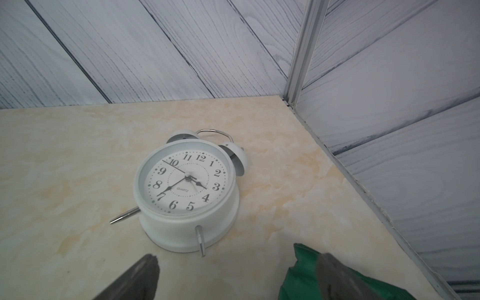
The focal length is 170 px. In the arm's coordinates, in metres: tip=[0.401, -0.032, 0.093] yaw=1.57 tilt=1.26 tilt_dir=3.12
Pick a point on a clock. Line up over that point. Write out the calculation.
Clock: at (185, 189)
Spot straight below the gripper: (232, 288)
Offset right in the picture ≈ -0.050 m
Offset up in the picture ≈ 0.064 m
Picture right, in the arm's axes = (cos(yaw), sin(yaw)) = (cos(1.57), sin(1.57)) = (0.001, 1.000)
Picture up, in the arm's axes = (-sin(yaw), cos(yaw)) = (-1.000, 0.001)
Move = offset right × picture right + offset up × picture up = -0.050 × (0.001, 1.000) + 0.064 × (-1.000, 0.001) = (-0.064, -0.050) m
Goal = tip + move = (0.401, -0.032) + (-0.064, -0.050) = (0.337, -0.082) m
Length of the move = √((-0.064)² + (-0.050)²) = 0.081 m
Lined up before the move (within 0.02 m)? 0.081 ≥ 0.02, so no
